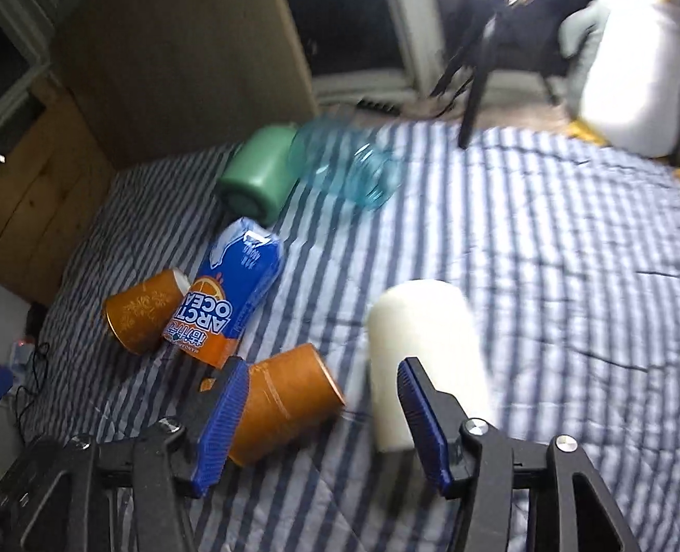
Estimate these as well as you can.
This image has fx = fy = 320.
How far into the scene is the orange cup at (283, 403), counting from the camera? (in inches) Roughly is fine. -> 8 inches
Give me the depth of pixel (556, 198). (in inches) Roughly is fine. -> 11 inches
